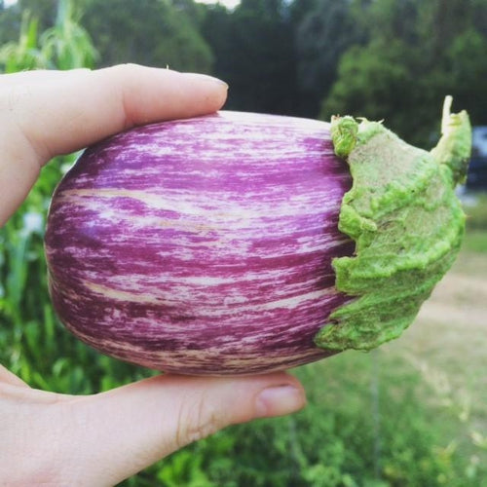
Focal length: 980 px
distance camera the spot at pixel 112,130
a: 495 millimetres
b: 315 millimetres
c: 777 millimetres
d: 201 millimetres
b
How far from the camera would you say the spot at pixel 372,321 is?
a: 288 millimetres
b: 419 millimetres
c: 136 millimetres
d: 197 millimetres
a
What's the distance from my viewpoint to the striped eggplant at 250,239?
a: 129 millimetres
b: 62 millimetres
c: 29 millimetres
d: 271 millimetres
d
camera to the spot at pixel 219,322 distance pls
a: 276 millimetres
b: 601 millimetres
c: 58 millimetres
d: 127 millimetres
a
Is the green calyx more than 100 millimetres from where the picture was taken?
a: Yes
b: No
a
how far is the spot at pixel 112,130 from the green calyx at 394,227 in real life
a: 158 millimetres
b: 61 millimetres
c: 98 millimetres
c
